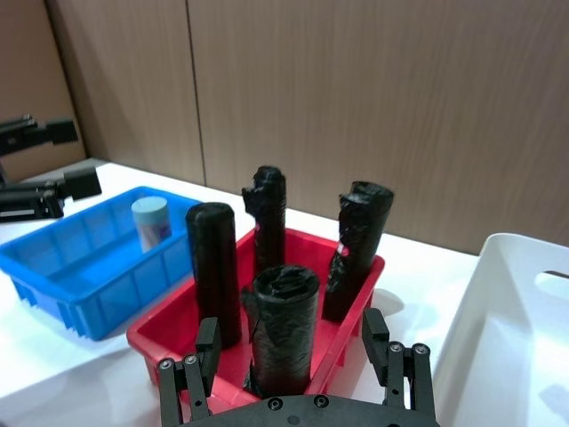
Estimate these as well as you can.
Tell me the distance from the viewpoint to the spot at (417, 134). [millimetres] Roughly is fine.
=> 514 mm.
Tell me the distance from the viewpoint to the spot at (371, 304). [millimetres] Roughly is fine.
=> 451 mm.
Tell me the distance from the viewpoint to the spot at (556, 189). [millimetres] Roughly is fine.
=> 459 mm.
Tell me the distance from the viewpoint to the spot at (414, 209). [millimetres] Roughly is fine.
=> 566 mm.
